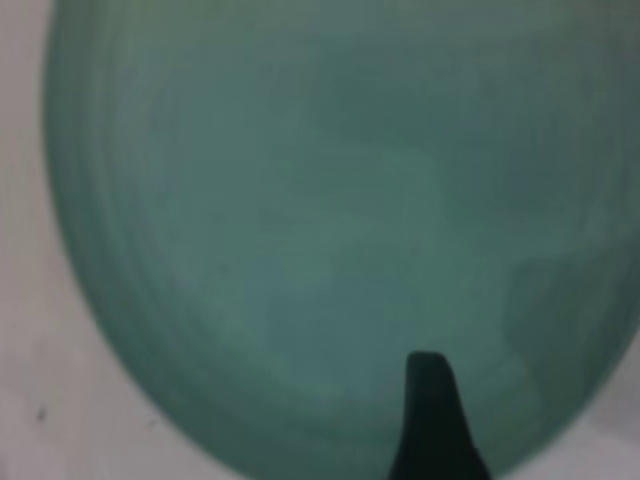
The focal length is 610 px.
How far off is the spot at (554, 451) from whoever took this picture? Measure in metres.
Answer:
0.162 m
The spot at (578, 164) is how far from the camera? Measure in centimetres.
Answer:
14.2 cm
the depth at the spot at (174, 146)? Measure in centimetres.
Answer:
21.8 cm
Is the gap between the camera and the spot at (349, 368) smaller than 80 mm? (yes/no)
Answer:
No
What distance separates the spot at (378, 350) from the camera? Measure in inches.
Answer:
7.3 in
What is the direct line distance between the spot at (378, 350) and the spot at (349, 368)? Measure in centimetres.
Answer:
1.3 cm
